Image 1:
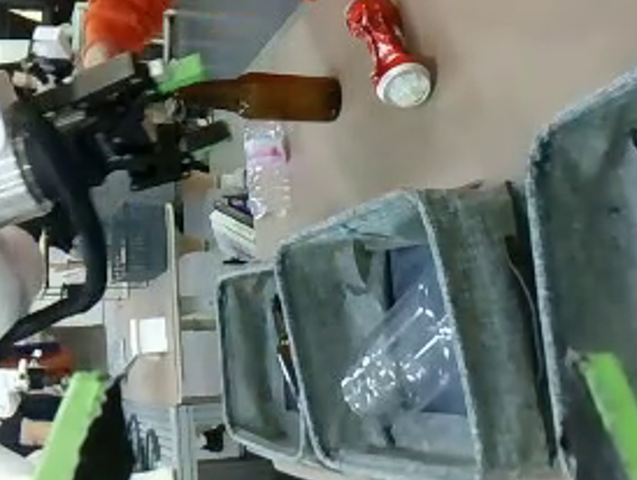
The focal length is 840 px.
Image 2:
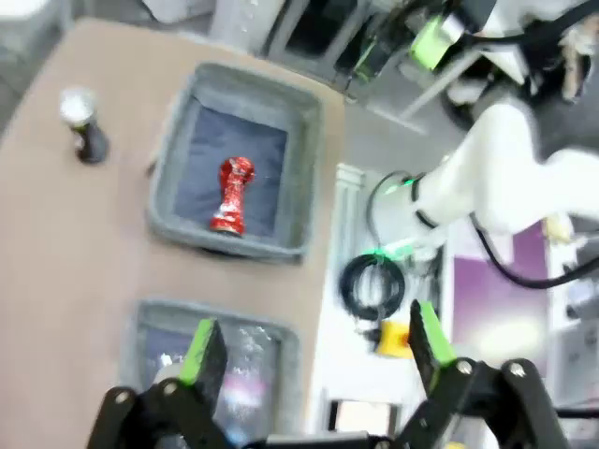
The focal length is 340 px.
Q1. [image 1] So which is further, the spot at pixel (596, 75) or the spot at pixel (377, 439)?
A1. The spot at pixel (377, 439)

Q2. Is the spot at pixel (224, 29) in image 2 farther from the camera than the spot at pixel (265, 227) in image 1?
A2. Yes

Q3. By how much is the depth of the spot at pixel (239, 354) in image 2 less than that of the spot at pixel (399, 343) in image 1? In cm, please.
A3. 36.8 cm

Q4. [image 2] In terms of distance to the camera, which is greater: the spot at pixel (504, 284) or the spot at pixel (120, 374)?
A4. The spot at pixel (504, 284)

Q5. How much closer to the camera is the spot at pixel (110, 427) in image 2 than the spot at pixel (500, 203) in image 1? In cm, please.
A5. 52.1 cm

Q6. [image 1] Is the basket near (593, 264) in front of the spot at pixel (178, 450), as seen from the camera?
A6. Yes

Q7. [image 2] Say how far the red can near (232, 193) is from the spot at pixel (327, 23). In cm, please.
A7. 150.2 cm

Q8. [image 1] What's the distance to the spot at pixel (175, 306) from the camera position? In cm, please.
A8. 237.0 cm

